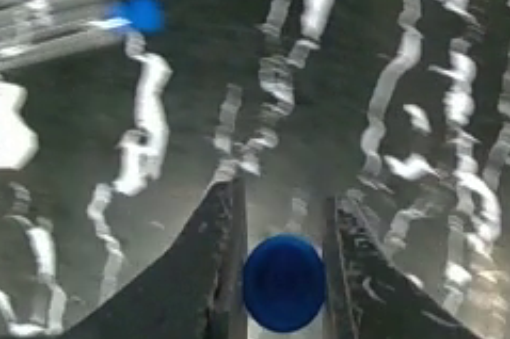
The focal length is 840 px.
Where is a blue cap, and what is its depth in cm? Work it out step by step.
Pixel: (284, 267)
Edge pixels: (283, 235), (283, 331)
Apparent span = 331 - 235 = 96 px
Real span ≈ 1.4 cm
Distance from the camera = focal length * real span / apparent span = 840 * 1.4 / 96 = 12.2 cm
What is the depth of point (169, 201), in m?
0.312
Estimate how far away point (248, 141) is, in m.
0.322
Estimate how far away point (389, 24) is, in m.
0.342
